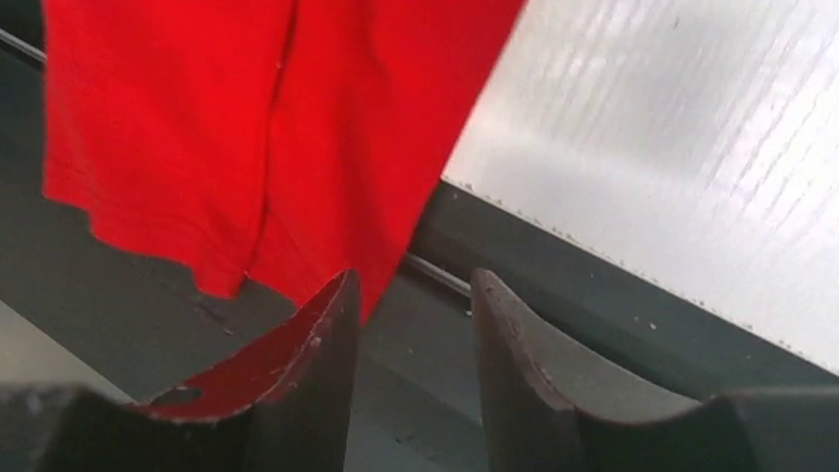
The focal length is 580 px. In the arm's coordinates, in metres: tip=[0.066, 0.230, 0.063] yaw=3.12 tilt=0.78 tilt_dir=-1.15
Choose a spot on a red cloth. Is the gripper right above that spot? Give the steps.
Red cloth: pixel (279, 24)
Going straight down, the gripper lands at: (477, 240)
Error right in the picture ≈ -0.062 m
Error up in the picture ≈ 0.071 m
Picture right, in the arm's axes = (cos(yaw), sin(yaw)) = (cos(3.12), sin(3.12)) = (-1.000, 0.022)
Picture up, in the arm's axes = (-sin(yaw), cos(yaw)) = (-0.022, -1.000)
Move = error right × picture right + error up × picture up = -0.062 × (-1.000, 0.022) + 0.071 × (-0.022, -1.000) = (0.060, -0.072) m
New position = tip + move = (0.066, 0.230) + (0.060, -0.072) = (0.126, 0.158) m
Distance to move = √(0.060² + (-0.072)²) = 0.094 m
Lined up (within 0.02 m)? 0.094 ≥ 0.02, so no
